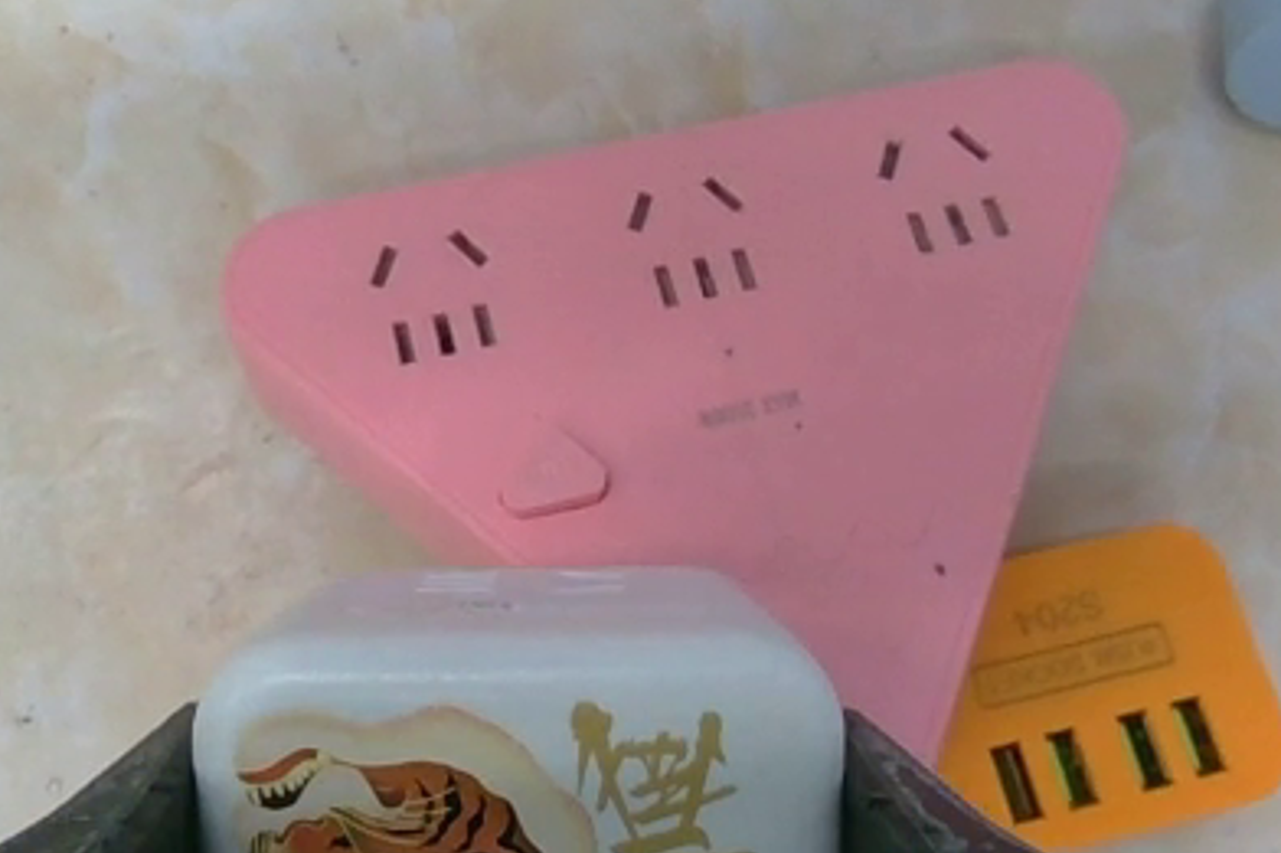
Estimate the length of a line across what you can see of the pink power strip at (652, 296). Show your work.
Real size ≈ 11.3 cm
Endpoints: (356, 198), (1038, 425)
Size in pixels = √((1038 - 356)² + (425 - 198)²) = 719 px
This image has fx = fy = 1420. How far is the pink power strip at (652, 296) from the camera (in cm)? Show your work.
Distance = focal length · real size / size in pixels = 1420 · 11.3 / 719 = 22.3 cm
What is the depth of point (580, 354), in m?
0.22
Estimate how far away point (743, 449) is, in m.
0.21
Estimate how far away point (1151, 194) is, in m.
0.27
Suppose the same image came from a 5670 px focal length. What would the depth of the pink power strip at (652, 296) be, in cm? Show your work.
Distance = focal length · real size / size in pixels = 5670 · 11.3 / 719 = 89.1 cm
